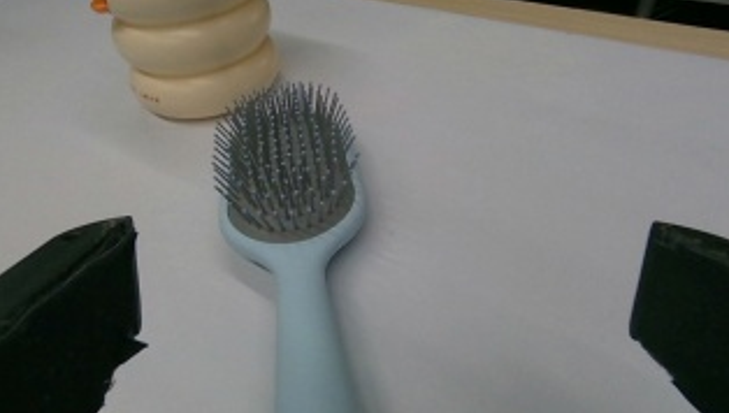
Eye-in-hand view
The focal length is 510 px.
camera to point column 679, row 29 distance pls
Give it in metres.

about 0.421 m

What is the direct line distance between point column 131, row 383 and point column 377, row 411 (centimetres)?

about 9.7 cm

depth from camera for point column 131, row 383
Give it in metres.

about 0.194 m

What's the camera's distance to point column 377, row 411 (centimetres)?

about 18.2 cm

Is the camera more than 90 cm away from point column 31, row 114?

nope

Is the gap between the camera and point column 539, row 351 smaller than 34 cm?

yep

